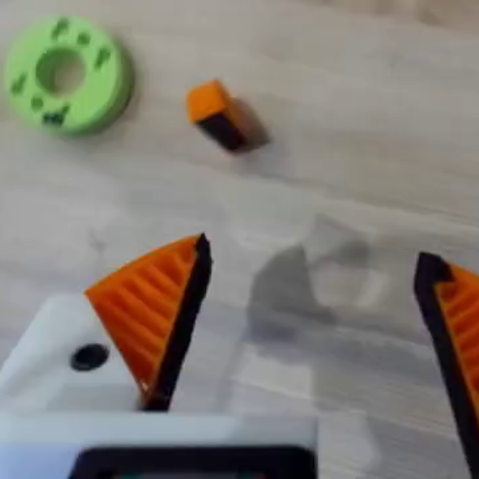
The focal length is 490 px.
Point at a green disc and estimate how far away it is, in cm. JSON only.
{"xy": [64, 41], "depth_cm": 34.7}
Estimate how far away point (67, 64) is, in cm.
36.5
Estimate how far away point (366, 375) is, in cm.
33.6
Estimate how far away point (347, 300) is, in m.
0.34
